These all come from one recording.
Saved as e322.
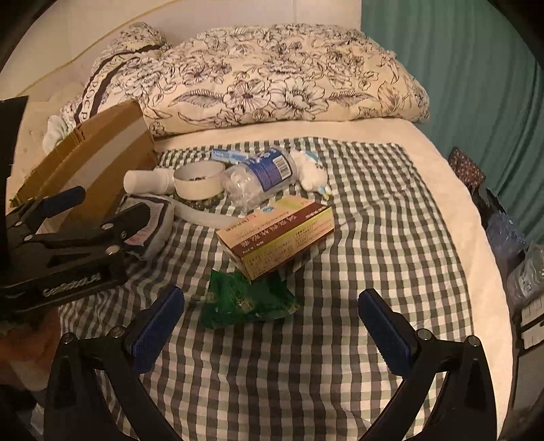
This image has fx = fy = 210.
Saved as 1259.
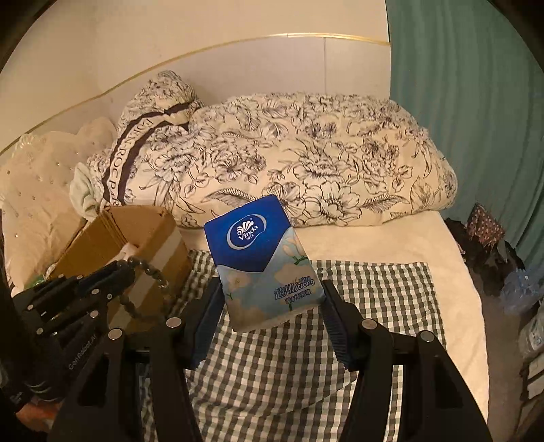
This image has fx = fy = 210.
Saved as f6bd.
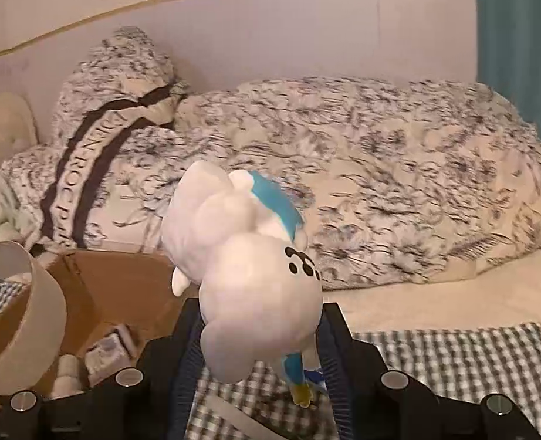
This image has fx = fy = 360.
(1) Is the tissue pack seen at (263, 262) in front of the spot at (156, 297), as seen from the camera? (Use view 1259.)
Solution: Yes
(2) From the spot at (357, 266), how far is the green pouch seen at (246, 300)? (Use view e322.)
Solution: My estimate is 12.4 cm.
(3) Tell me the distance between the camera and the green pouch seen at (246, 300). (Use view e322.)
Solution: I'd estimate 17.7 cm.
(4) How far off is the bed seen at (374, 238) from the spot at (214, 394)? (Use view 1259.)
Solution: ~44.3 cm
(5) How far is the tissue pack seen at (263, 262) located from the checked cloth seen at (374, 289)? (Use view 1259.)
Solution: The distance is about 30.4 cm.
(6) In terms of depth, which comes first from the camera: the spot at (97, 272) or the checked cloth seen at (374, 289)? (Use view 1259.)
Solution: The spot at (97, 272), it seems.
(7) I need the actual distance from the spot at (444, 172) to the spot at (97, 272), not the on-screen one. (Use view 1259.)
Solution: Somewhere around 75.7 cm.
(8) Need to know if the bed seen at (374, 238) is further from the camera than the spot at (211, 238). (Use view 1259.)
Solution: Yes
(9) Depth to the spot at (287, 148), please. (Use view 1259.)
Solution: About 50.2 cm from the camera.
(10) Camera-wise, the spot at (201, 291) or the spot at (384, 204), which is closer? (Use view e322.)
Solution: The spot at (201, 291) is nearer the lens.
